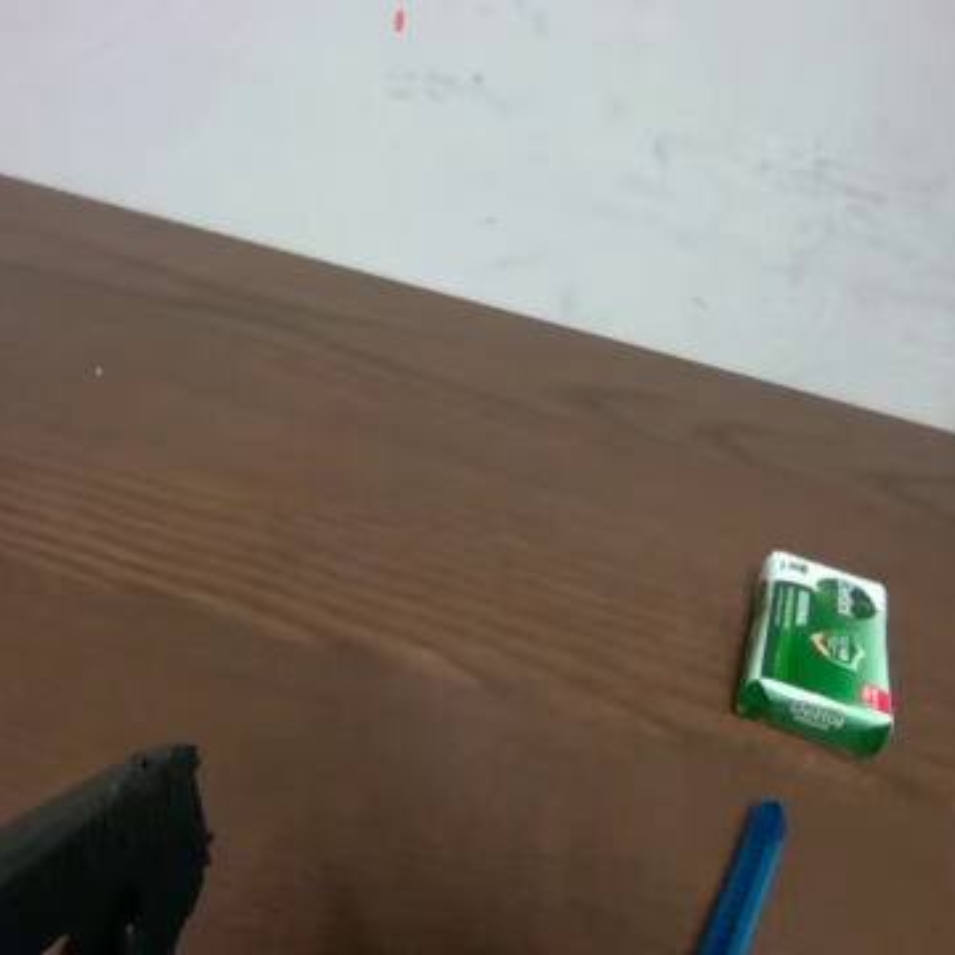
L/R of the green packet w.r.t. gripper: right
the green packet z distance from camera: 33.1 cm
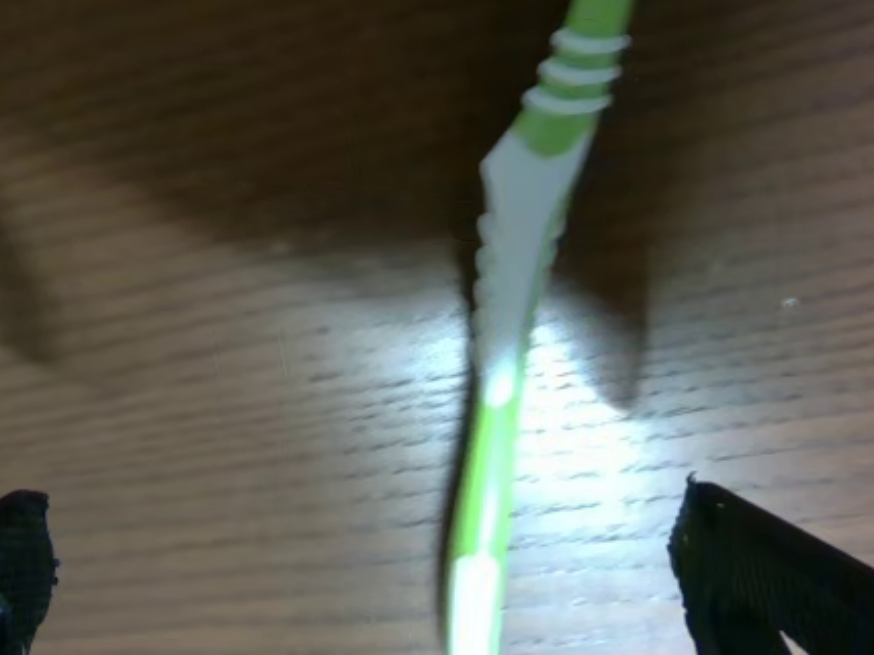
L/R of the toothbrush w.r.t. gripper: right
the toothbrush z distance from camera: 8.2 cm
